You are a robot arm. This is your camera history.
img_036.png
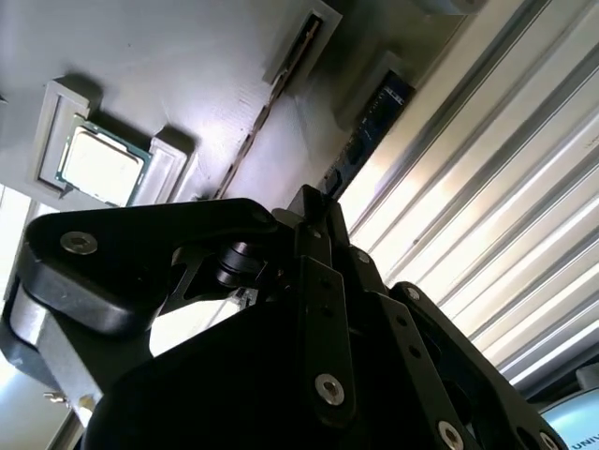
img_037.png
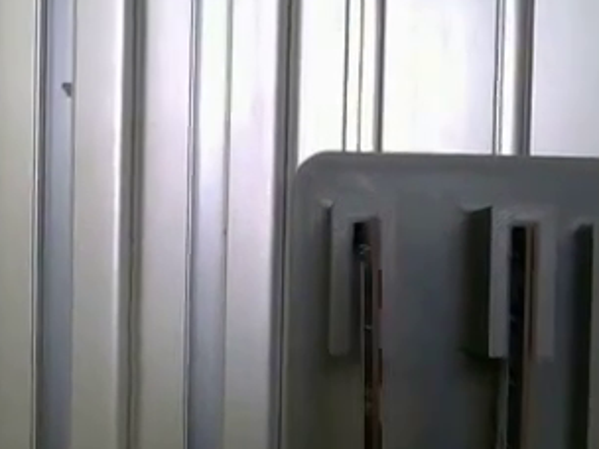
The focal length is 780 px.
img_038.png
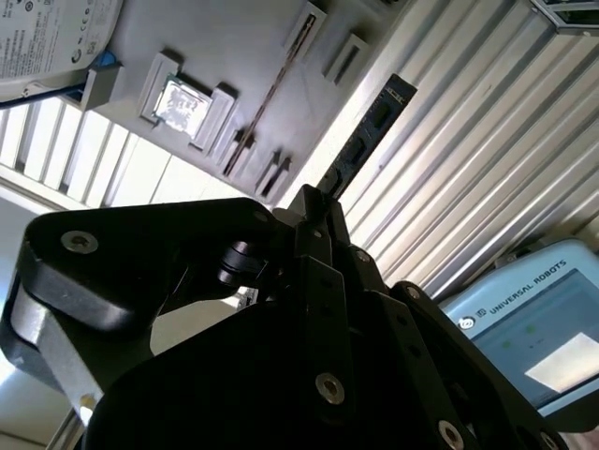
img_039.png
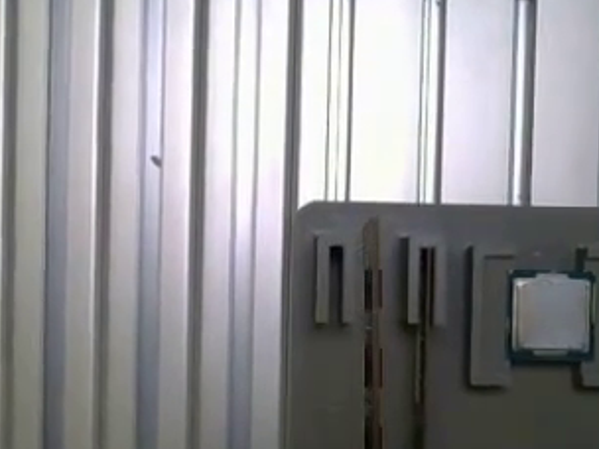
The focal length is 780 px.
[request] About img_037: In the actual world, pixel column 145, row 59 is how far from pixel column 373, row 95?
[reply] about 5.9cm
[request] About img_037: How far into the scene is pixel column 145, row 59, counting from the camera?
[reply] about 20.6cm
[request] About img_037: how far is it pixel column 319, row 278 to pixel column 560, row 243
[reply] about 6.1cm
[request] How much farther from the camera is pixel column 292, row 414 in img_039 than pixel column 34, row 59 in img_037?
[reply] 11.6cm
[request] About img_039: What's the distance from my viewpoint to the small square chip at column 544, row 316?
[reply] about 31.2cm
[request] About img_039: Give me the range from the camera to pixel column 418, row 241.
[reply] about 30.4cm
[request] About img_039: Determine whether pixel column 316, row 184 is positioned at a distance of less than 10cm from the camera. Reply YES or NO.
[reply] NO
